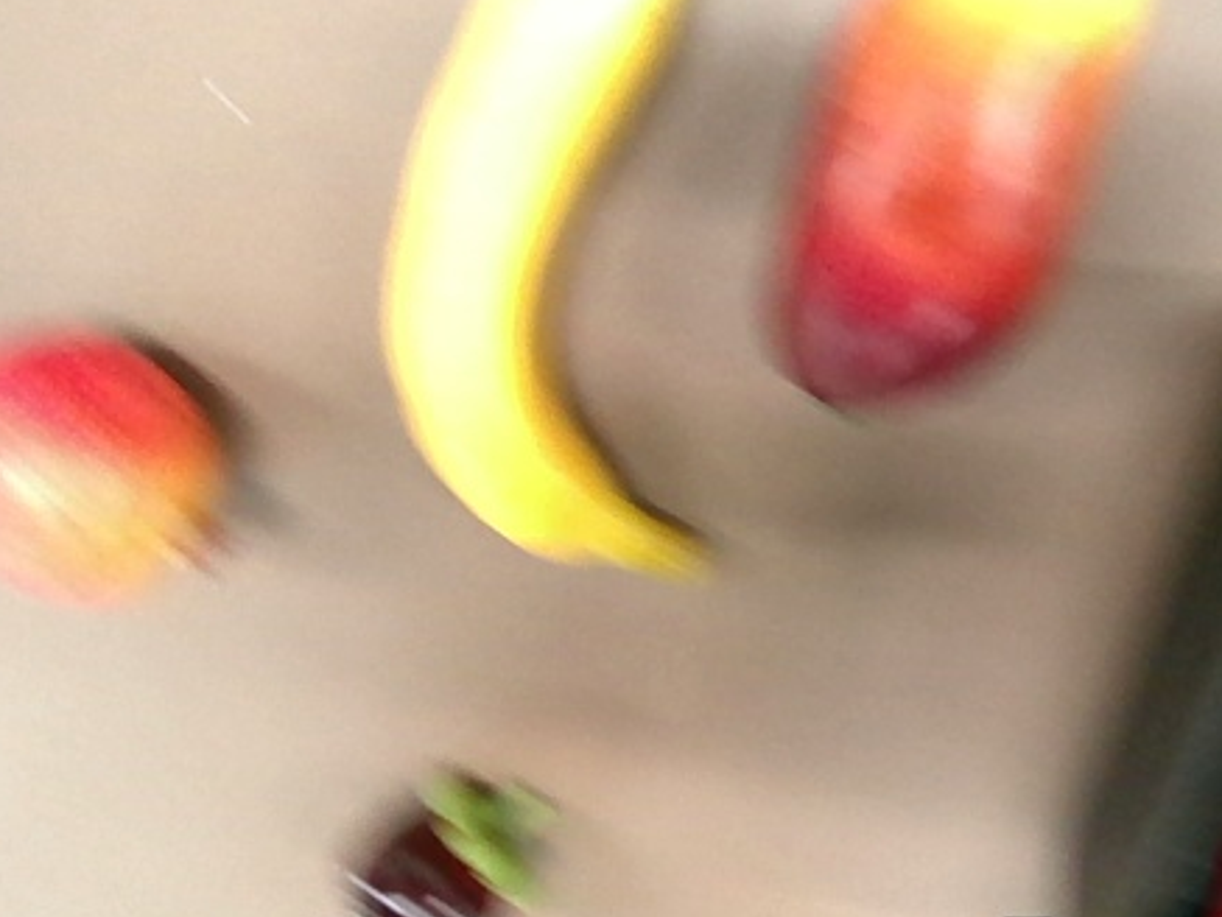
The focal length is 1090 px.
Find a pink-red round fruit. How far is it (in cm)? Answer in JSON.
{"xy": [54, 465], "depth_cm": 30.1}
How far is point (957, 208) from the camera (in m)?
0.231
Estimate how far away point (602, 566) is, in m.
0.358
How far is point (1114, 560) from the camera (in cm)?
32.9
